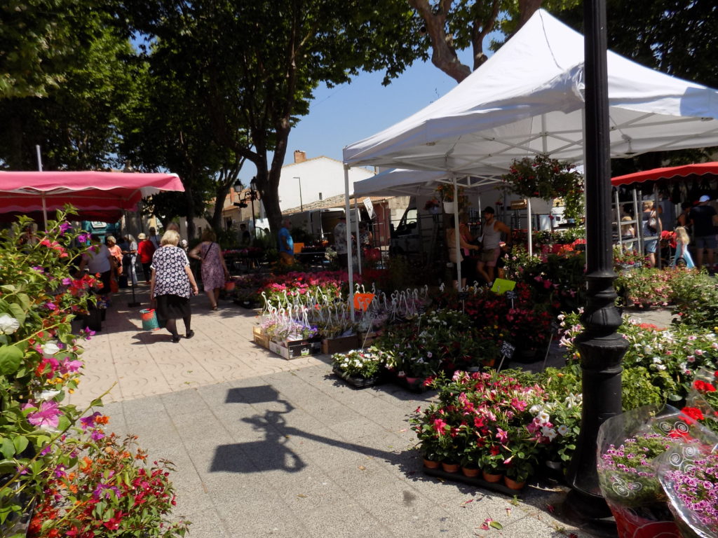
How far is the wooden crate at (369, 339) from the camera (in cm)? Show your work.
Edge pixels: (360, 338), (381, 333)
Physical size ≈ 28.9 cm
Apparent size = √((381 − 360)² + (338 − 333)²) = 22 px
Focal length ≈ 520 px
Depth = focal length × physical size ÷ apparent size = 520 × 28.9 ÷ 22 = 683.1 cm
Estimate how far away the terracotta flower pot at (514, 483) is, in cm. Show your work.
Edge pixels: (504, 480), (524, 485)
Physical size ≈ 13.2 cm
Apparent size = √((524 − 504)² + (485 − 480)²) = 21 px
Depth = focal length × physical size ÷ apparent size = 520 × 13.2 ÷ 21 = 326.9 cm
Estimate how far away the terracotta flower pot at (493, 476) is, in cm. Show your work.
Edge pixels: (482, 475), (501, 478)
Physical size ≈ 12.6 cm
Apparent size = √((501 − 482)² + (478 − 475)²) = 19 px
Depth = focal length × physical size ÷ apparent size = 520 × 12.6 ÷ 19 = 344.8 cm
